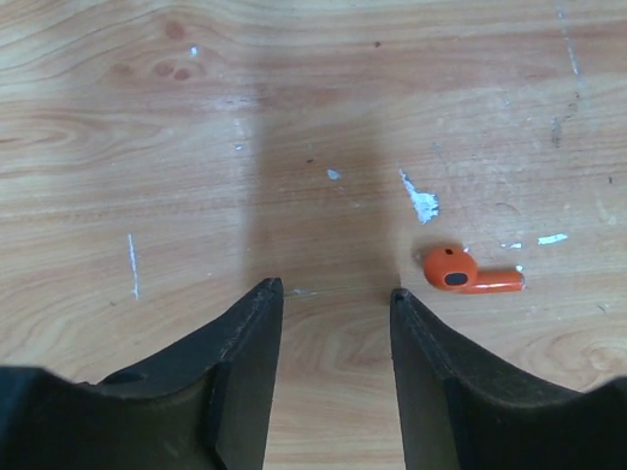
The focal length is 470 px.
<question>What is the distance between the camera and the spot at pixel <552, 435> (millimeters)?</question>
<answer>42 mm</answer>
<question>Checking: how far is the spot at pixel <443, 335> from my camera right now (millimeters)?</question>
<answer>100 mm</answer>
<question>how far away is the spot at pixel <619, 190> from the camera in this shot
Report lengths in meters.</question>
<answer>0.135 m</answer>
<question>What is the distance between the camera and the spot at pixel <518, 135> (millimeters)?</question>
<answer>132 mm</answer>
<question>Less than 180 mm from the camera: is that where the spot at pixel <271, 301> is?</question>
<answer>yes</answer>
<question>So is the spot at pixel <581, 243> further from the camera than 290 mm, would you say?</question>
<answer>no</answer>
